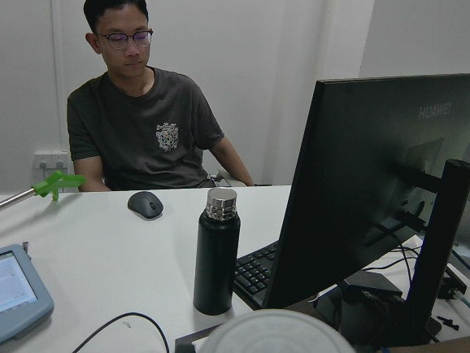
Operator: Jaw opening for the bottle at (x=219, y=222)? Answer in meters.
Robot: I'd put it at 0.067 meters.
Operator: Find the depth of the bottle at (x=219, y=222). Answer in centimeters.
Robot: The depth is 60.5 centimeters.
